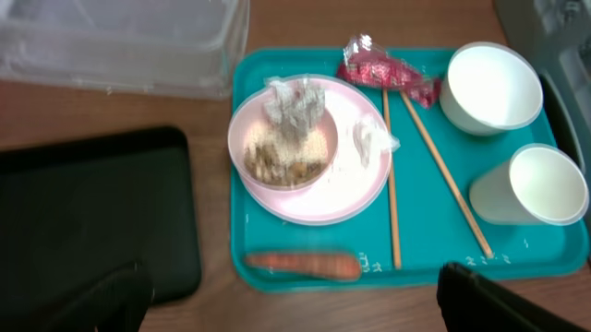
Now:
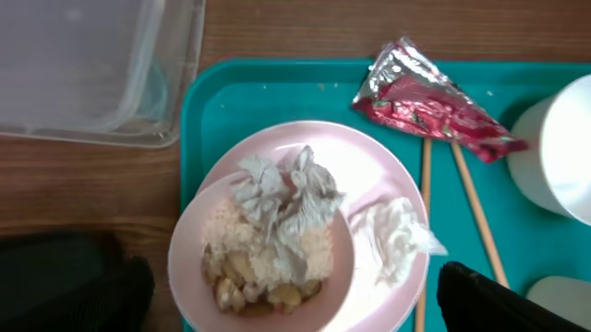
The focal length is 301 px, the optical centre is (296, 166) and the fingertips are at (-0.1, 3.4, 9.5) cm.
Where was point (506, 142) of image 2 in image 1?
[430, 84]
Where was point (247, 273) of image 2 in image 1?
[273, 157]
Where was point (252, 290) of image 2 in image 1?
[276, 169]
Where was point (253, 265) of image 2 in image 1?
[277, 152]
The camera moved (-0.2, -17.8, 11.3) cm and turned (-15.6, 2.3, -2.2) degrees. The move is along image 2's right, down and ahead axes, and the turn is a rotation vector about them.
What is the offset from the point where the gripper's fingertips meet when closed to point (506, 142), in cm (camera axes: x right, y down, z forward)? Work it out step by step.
Match in image 1: (430, 84)
Lens distortion: small
With the camera's turn undone = (430, 84) rotated by (15.6, -2.3, 2.2) degrees = (436, -5)
Shift in y = -5 - 142 = -147 px
Pixels from centre = -5 - 166 = -171 px
Depth = (focal length * move down - pixels from centre * move ahead) / shift = (301 * (-17.8) - (-171) * 11.3) / (-147) = (-5357.8 - (-1932.3)) / (-147) = -3425.5 / (-147) = 23.3 cm
Right of the camera ~ 16.5 cm
Down from the camera ~ -1.9 cm
Offset = (right, down, depth) - fingertips = (16.5, -1.9, 23.3) - (-0.1, 3.4, 9.5) = (16.6, -5.3, 13.8) cm
Between the fingers? no
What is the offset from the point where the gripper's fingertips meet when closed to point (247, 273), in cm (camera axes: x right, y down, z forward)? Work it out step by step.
Match in image 1: (273, 157)
Lens distortion: small
With the camera's turn undone = (273, 157) rotated by (15.6, -2.3, 2.2) degrees = (261, 71)
Shift in y = 71 - 273 = -202 px
Pixels from centre = 71 - 166 = -95 px
Depth = (focal length * move down - pixels from centre * move ahead) / shift = (301 * (-17.8) - (-95) * 11.3) / (-202) = (-5357.8 - (-1073.5)) / (-202) = -4284.3 / (-202) = 21.2 cm
Right of the camera = (x - centre x) * depth / focal length = (247 - 296) * 21.2 / 301 = -3.5 cm
Down from the camera = (y - centre y) * depth / focal length = (273 - 166) * 21.2 / 301 = 7.5 cm
Offset = (right, down, depth) - fingertips = (-3.5, 7.5, 21.2) - (-0.1, 3.4, 9.5) = (-3.4, 4.1, 11.7) cm
Between the fingers? no
